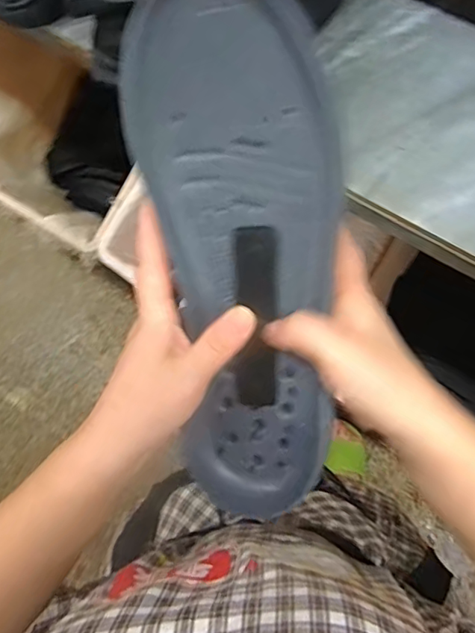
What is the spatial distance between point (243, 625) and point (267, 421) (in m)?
0.12

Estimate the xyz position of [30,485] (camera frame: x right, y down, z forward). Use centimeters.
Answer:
(-12.1, 9.7, 32.8)

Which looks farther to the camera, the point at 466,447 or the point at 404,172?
the point at 404,172

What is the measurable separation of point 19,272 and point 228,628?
142.8 cm

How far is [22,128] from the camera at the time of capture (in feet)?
4.08

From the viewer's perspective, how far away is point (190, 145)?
0.956 feet

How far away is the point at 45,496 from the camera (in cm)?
31.9

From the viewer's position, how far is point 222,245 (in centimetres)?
31.5

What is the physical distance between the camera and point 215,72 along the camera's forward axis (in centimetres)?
27.0

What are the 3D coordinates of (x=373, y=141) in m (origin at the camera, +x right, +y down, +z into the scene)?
(0.136, -0.177, 0.514)

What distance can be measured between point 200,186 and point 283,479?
0.620ft

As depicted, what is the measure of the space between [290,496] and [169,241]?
17.2cm

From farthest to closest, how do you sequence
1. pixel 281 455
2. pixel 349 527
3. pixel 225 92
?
1. pixel 349 527
2. pixel 281 455
3. pixel 225 92

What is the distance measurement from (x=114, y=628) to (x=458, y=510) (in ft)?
0.62

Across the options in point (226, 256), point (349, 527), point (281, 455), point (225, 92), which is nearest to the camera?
point (225, 92)

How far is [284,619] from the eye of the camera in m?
0.25

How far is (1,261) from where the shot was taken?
4.989 ft

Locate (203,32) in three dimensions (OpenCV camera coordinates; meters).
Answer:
(-0.017, -0.145, 0.256)

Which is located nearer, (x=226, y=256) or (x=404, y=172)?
(x=226, y=256)

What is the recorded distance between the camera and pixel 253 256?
31.6 cm

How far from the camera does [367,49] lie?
1.767 ft

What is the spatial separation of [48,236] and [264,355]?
2.752 ft

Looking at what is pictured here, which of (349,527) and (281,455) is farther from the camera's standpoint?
(349,527)
